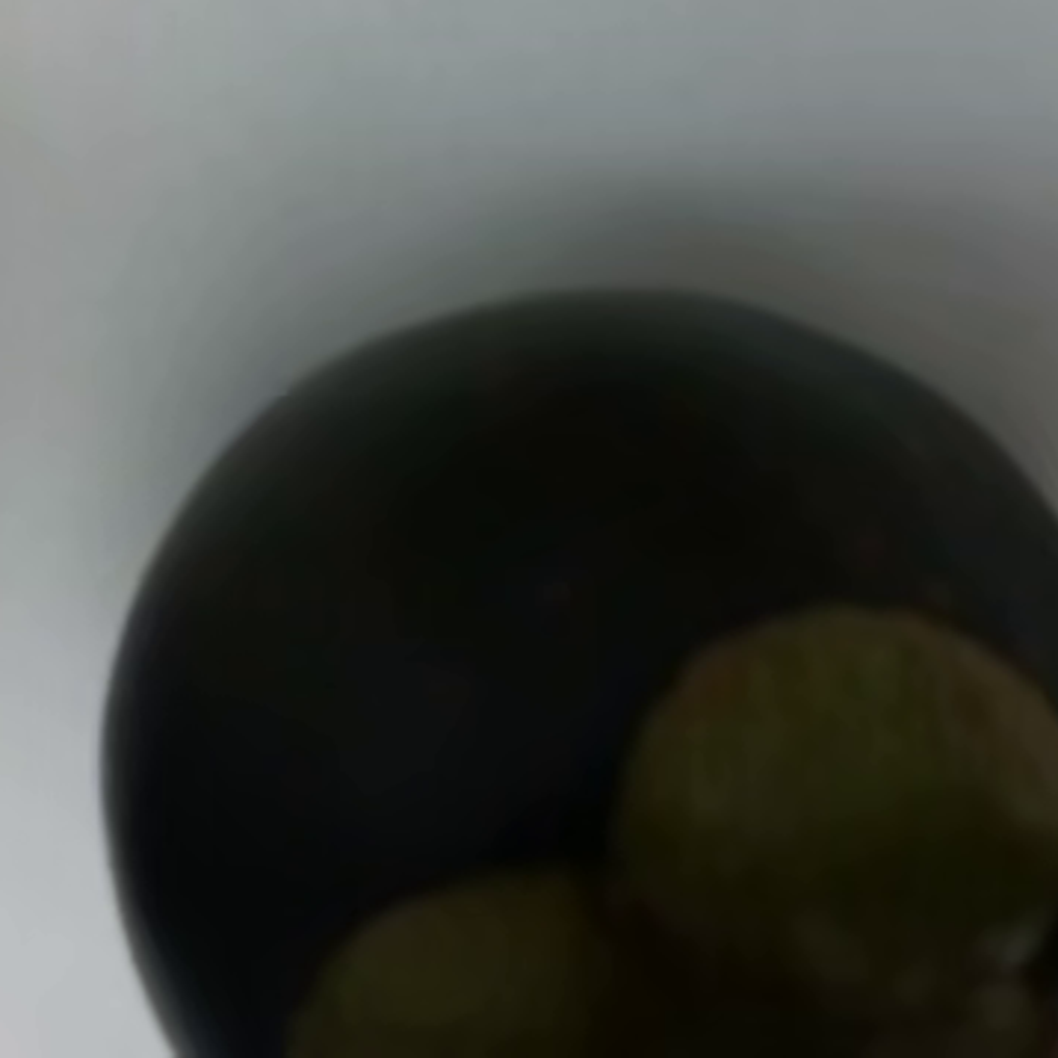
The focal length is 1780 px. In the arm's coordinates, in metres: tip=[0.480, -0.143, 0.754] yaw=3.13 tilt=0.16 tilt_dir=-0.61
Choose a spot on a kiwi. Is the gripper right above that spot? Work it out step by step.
Kiwi: pixel (852, 799)
Where the gripper would land: (569, 657)
Gap right in the picture ~ 0.017 m
Gap up in the picture ~ 0.020 m (as if seen from straight overhead; perspective puts the point's pixel below the landing spot)
Picture right, in the arm's axes = (cos(yaw), sin(yaw)) = (cos(3.13), sin(3.13)) = (-1.000, 0.012)
Picture up, in the arm's axes = (-sin(yaw), cos(yaw)) = (-0.012, -1.000)
Move = gap right * picture right + gap up * picture up = 0.017 * (-1.000, 0.012) + 0.020 * (-0.012, -1.000) = (-0.017, -0.020) m
Target = tip + move = (0.480, -0.143) + (-0.017, -0.020) = (0.463, -0.163) m
Length of the move = sqrt((-0.017)**2 + (-0.020)**2) = 0.026 m
Lined up (within 0.02 m)? 0.026 >= 0.02, so no
